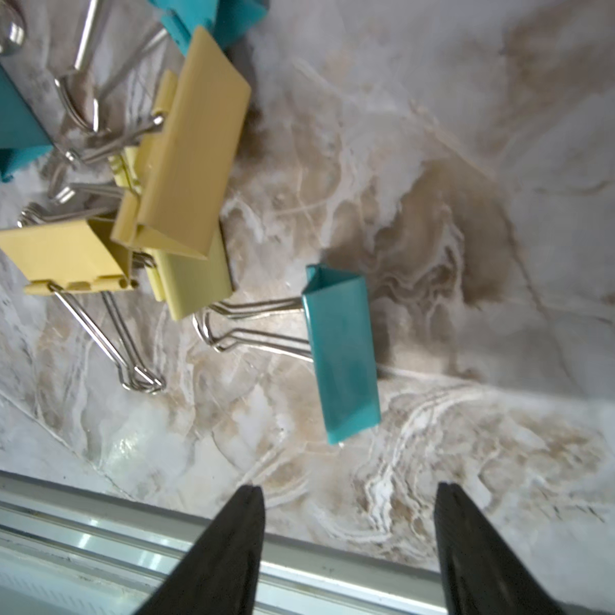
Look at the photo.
Q: If grasping right here misses the yellow clips at (185, 148), should the retry be further to the left or right in the camera view?
A: Left
Q: If y coordinates were measured upward from the bottom edge of the photo, which of the lone teal clip at (341, 351) or the yellow clips at (185, 148) would have the larger y?
A: The yellow clips
Q: If the yellow clips at (185, 148) and the lone teal clip at (341, 351) were packed in a box in reverse order from how the photo shows them, which side would the lone teal clip at (341, 351) be on, right or left?
A: Left
